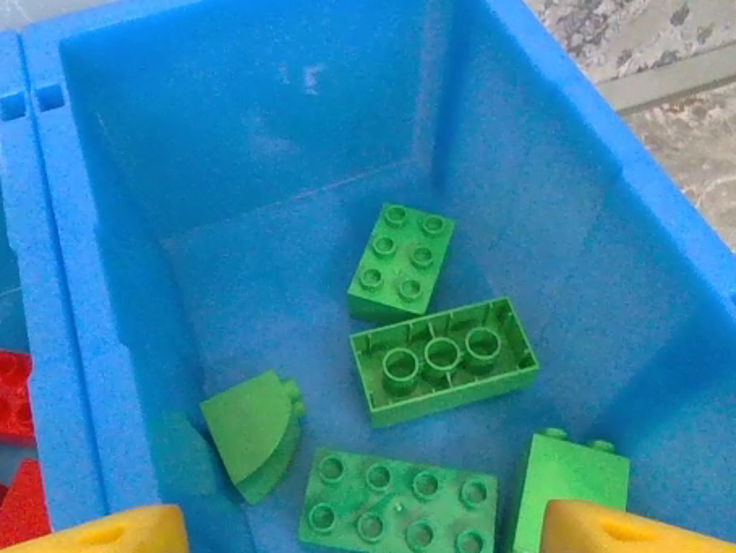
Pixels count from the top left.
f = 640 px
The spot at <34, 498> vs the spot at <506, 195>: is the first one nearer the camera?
yes
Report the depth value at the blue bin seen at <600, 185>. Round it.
~18 cm
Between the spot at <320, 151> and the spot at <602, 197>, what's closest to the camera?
the spot at <602, 197>
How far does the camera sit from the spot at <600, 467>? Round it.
~20 cm
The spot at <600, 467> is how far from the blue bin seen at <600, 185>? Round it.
~9 cm
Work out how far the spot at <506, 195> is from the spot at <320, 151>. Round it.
~9 cm
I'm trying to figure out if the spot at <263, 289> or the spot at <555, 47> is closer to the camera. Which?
the spot at <555, 47>
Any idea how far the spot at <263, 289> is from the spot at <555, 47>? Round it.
~15 cm
